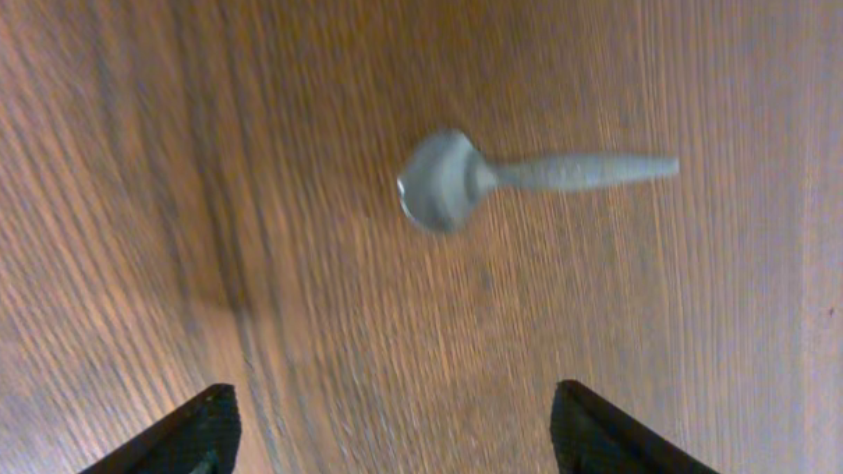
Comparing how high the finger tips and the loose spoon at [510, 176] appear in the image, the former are lower.
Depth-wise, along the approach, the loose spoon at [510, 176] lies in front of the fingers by 0.070 meters.
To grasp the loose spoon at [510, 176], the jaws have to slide right.
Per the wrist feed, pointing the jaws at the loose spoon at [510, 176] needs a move up.
